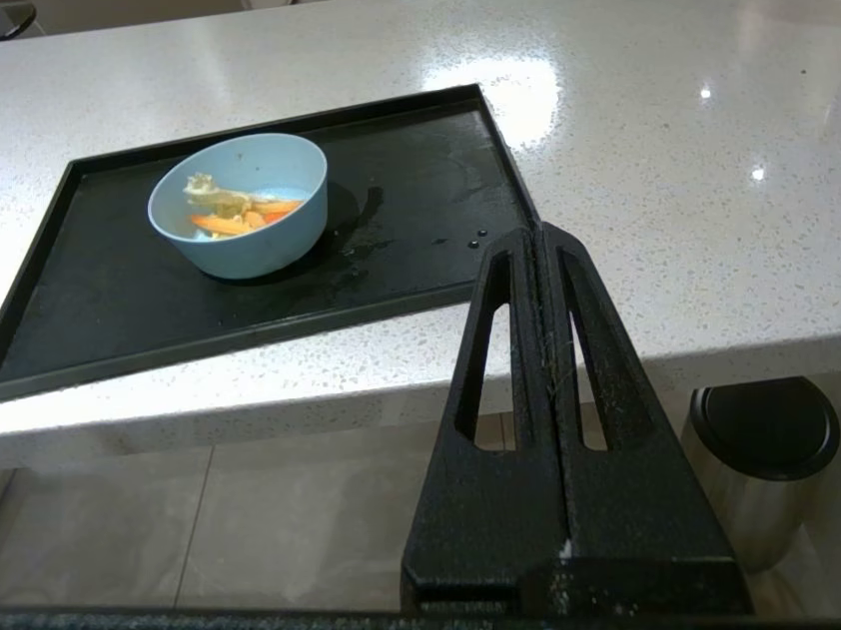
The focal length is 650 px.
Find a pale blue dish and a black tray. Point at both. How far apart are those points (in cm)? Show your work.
Pale blue dish: pixel (240, 204), depth ≈ 45.7 cm
Black tray: pixel (91, 330), depth ≈ 40.6 cm
Offset in the image plane ≈ 11.4 cm
Depth offset = 45.7 − 40.6 = 5.1 cm
Straight-line distance = √(offset in the image plane² + depth offset²) = √(11.4² + 5.1²) = 12.5 cm
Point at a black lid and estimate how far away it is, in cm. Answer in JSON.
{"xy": [764, 451], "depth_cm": 90.8}
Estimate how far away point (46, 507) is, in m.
1.274
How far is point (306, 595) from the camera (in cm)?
112.2
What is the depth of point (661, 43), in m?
0.628
